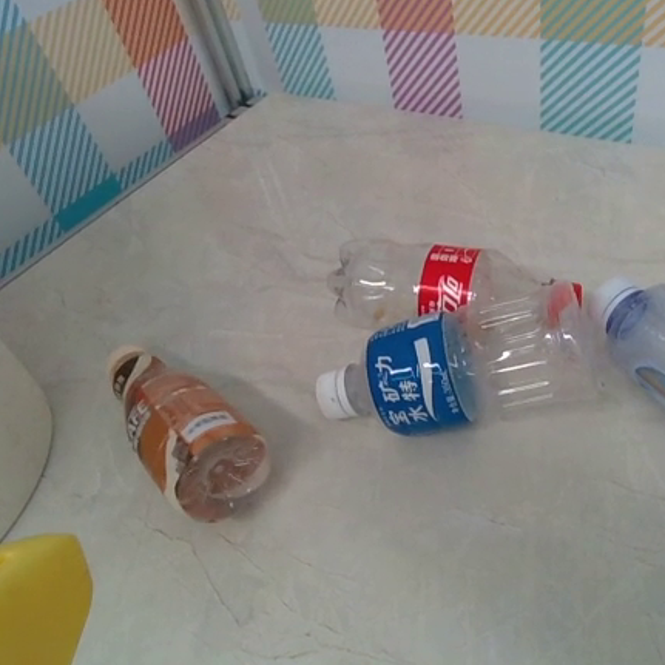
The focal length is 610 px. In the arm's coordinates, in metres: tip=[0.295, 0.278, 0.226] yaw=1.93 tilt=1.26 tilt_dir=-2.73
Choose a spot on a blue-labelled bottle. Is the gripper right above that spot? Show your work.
Blue-labelled bottle: pixel (438, 371)
Spot straight below the gripper: below the picture
Offset right in the picture ≈ 0.002 m
Offset up in the picture ≈ 0.176 m
Picture right, in the arm's axes = (cos(yaw), sin(yaw)) = (cos(1.93), sin(1.93)) = (-0.352, 0.936)
Picture up, in the arm's axes = (-sin(yaw), cos(yaw)) = (-0.936, -0.352)
Move = offset right × picture right + offset up × picture up = 0.002 × (-0.352, 0.936) + 0.176 × (-0.936, -0.352) = (-0.165, -0.060) m
New position = tip + move = (0.295, 0.278) + (-0.165, -0.060) = (0.130, 0.218) m
Length of the move = √((-0.165)² + (-0.060)²) = 0.176 m
Lined up (within 0.02 m)? 0.176 ≥ 0.02, so no
